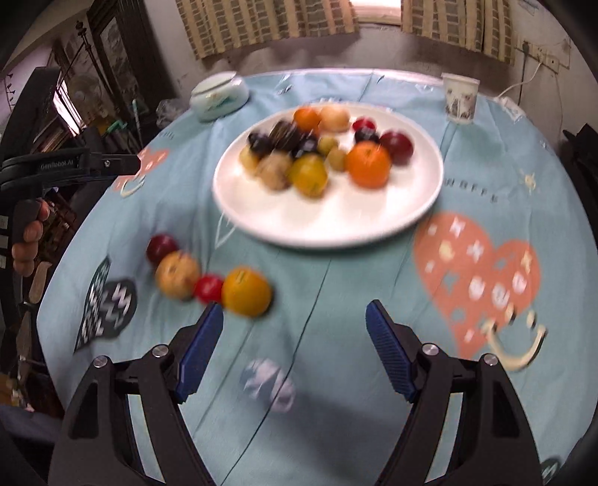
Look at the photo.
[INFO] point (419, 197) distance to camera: 0.187 meters
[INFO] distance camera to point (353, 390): 0.133 meters
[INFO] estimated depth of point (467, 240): 0.170 meters
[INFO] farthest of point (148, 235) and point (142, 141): point (142, 141)
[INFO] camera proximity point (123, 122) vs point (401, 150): point (401, 150)
